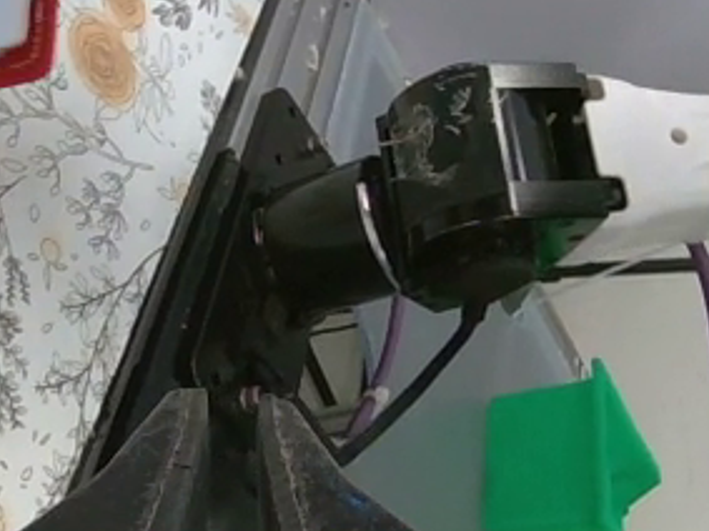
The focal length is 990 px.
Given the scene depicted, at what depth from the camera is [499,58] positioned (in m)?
0.706

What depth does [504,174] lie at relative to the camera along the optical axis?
0.369 meters

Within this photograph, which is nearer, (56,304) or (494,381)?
(56,304)

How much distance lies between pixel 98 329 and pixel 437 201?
0.136 metres

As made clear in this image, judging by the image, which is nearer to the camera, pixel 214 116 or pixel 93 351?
pixel 93 351

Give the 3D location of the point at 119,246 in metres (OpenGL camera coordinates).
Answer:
(-0.088, 0.007, -0.360)

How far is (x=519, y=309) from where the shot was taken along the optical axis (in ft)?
2.668

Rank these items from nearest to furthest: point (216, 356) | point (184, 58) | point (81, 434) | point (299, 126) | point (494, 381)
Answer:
point (81, 434), point (216, 356), point (184, 58), point (299, 126), point (494, 381)

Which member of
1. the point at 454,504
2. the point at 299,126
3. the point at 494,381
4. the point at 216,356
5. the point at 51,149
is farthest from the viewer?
the point at 494,381

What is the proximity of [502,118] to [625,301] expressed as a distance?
2.332m

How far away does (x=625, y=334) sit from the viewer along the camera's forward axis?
258.1cm

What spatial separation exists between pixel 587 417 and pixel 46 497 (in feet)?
1.364

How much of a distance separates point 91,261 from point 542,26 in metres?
0.434

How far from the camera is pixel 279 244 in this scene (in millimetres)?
427

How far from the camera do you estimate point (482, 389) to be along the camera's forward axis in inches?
26.75

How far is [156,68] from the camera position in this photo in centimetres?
42.0

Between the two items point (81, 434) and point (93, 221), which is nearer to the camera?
point (81, 434)

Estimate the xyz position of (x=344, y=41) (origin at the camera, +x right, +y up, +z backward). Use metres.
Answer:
(-0.007, 0.140, -0.624)

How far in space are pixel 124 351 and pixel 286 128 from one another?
191 mm

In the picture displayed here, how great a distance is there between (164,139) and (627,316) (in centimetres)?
232.8

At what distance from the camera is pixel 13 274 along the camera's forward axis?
30.7 cm

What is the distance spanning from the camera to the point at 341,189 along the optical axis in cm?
41.7

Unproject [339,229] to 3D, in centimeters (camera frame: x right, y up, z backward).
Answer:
(-0.7, 1.5, -41.4)
